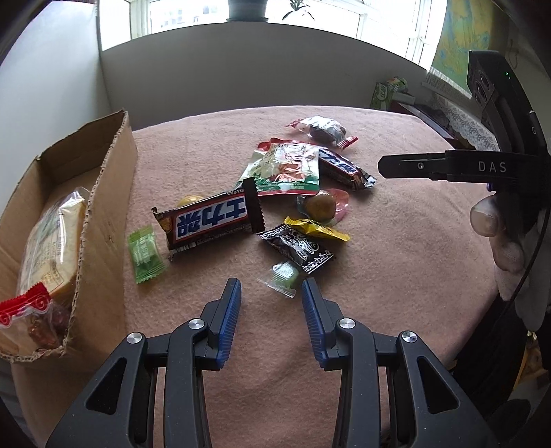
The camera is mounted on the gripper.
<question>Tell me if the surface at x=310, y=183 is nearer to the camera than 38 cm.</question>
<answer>yes</answer>
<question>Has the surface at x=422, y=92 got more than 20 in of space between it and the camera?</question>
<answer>yes</answer>
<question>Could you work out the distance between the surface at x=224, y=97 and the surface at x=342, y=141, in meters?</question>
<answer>0.578 m</answer>
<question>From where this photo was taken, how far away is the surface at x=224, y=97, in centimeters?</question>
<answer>62.3 cm</answer>
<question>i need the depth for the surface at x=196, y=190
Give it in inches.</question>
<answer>7.3 in</answer>
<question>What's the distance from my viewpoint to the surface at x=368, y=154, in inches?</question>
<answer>9.8 in</answer>
